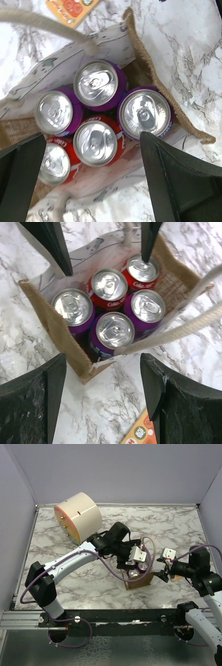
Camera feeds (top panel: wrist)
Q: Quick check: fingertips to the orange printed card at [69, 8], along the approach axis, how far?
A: 0.279 metres
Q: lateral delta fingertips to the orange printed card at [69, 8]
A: 0.048 metres left
